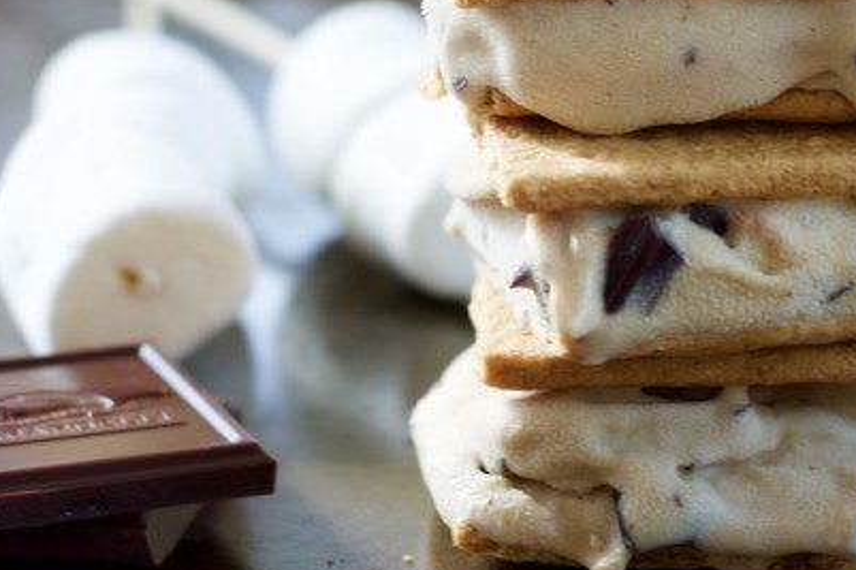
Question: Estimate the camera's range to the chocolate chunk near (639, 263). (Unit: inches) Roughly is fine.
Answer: 14

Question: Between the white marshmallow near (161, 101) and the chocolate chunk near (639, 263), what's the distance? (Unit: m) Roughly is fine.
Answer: 0.12

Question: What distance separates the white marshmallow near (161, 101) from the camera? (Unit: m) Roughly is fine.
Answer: 0.46

